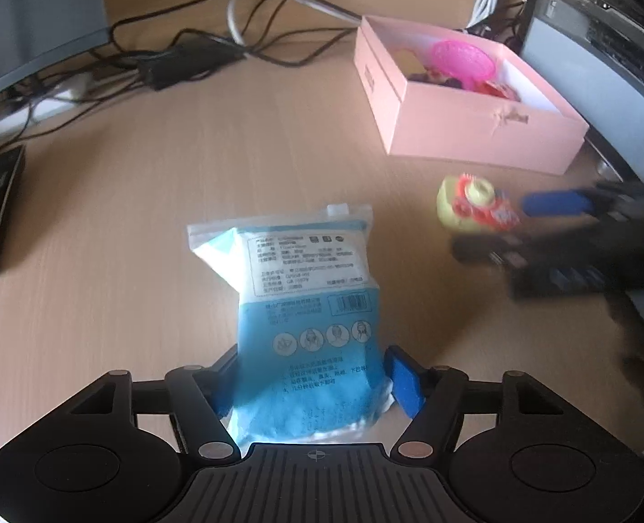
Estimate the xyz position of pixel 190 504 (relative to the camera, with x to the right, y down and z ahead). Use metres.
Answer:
(-0.022, 0.041, 0.043)

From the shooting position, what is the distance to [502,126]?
233 millimetres

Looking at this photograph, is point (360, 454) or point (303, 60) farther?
point (303, 60)

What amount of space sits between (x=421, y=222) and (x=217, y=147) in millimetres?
168

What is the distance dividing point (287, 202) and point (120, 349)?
0.139 meters

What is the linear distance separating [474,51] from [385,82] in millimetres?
185

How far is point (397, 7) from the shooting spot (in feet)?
1.229

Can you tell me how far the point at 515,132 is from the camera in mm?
237

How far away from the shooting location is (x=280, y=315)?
124mm

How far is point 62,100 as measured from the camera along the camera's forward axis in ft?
0.971

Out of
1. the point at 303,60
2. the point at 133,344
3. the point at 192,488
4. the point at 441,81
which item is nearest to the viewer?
the point at 192,488

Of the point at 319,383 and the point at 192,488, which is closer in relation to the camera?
the point at 192,488

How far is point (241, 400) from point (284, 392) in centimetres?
1.6

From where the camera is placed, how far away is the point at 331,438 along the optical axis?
4.65 inches

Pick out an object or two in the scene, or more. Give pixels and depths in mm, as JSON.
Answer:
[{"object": "wooden desk", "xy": [132, 242], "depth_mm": 199}]

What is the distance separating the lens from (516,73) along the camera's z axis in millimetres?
311

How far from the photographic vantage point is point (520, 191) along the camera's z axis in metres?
0.252

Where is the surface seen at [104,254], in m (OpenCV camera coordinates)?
(-0.144, -0.006, 0.193)
